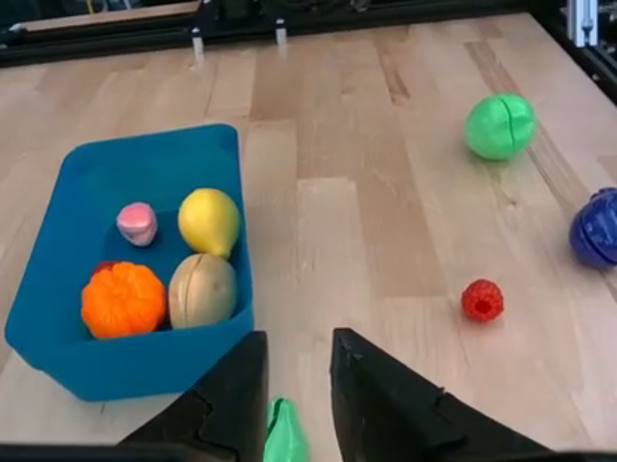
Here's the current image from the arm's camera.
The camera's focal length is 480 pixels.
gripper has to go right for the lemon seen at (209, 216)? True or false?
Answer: False.
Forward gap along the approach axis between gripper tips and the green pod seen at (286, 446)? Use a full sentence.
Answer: Projected onto the approach axis, the distance from the fingertips to the green pod seen at (286, 446) comes to 8.0 centimetres.
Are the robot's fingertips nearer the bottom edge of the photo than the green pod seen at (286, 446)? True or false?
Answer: False.
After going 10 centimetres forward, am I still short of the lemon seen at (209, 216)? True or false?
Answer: True.
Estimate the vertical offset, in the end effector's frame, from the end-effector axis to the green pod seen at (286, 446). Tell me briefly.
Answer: You'd move 9.2 centimetres down.
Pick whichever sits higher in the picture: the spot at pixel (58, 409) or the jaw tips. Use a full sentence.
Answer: The jaw tips are higher in the picture.
